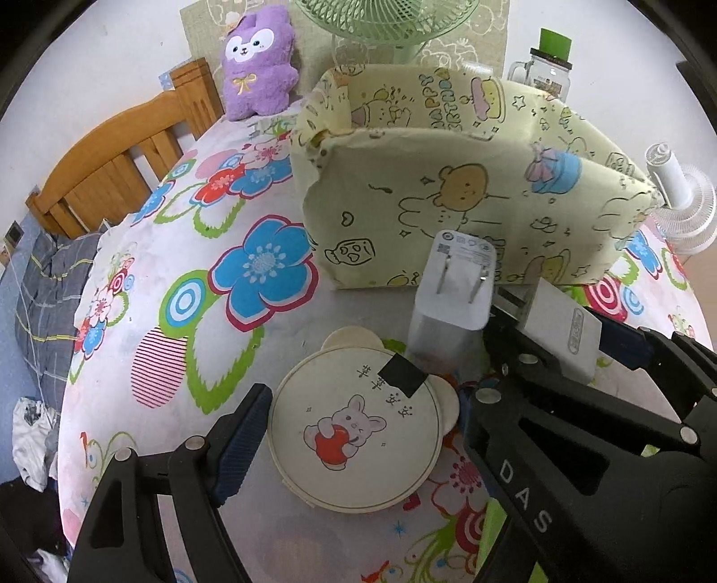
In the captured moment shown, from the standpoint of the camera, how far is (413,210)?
102mm

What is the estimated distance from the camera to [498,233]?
0.111 m

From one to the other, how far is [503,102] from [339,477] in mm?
285

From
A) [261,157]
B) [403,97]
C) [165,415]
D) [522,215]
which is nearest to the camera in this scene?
[522,215]

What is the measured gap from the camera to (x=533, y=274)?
0.139 metres

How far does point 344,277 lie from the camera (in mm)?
147

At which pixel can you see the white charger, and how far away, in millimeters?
(562, 332), 100 millimeters

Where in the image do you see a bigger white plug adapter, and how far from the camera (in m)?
(453, 292), 0.098 m

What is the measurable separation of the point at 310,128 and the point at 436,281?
0.077 metres

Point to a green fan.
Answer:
[385,22]

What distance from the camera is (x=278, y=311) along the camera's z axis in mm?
161

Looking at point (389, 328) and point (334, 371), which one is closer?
point (334, 371)

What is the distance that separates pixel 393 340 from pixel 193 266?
0.163 meters

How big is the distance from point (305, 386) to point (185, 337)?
104 mm

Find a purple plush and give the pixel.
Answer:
(257, 62)

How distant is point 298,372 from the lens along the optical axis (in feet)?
0.380

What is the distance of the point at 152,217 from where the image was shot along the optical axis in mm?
233

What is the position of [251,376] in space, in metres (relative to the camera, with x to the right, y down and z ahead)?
(-0.061, 0.035, 0.142)

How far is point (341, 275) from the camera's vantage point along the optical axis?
0.476 feet

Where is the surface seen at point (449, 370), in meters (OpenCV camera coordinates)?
(0.044, 0.029, 0.131)

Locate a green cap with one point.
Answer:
(555,45)

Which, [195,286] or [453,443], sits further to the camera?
[195,286]
